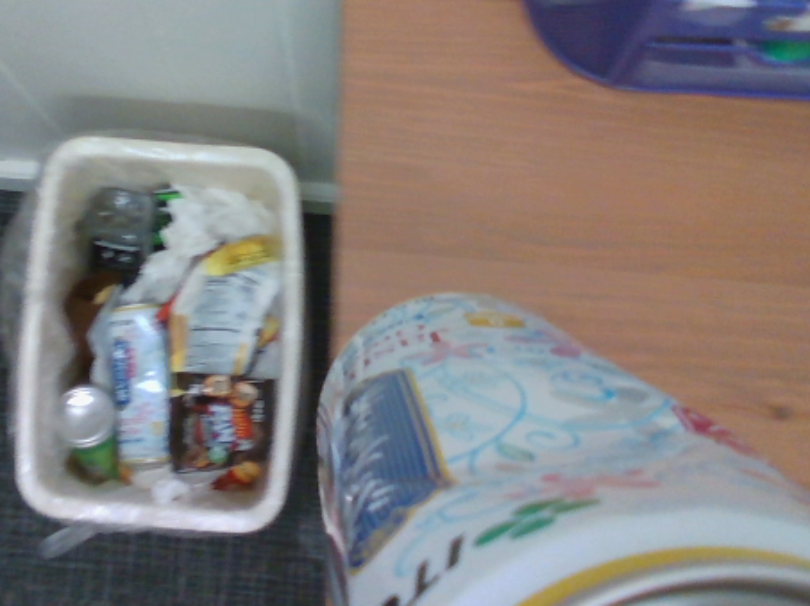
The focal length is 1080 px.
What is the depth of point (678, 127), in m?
0.52
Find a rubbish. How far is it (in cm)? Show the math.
Location: (86, 408)
Opposite edges: (86, 386), (90, 481)
Apparent size = √((90 − 86)² + (481 − 386)²) = 95 px
Actual size ≈ 8.2 cm
Distance = focal length × actual size / apparent size = 1080 × 8.2 / 95 = 93.2 cm
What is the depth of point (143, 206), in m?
0.98
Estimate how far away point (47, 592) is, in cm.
120.6
